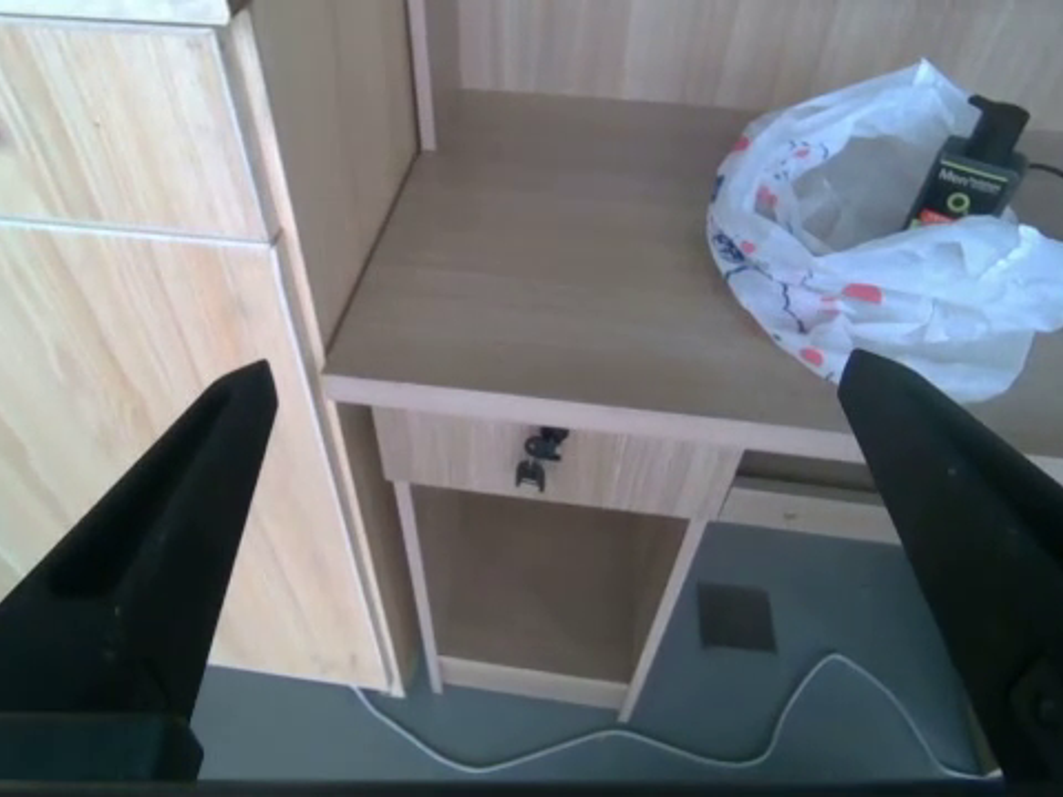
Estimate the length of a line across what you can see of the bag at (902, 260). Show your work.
Physical size ≈ 27.3 cm
Edge pixels: (783, 111), (1004, 388)
Size in pixels = √((1004 - 783)² + (388 - 111)²) = 354 px
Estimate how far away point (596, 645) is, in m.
0.974
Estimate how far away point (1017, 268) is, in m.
0.450
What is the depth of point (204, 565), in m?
0.100
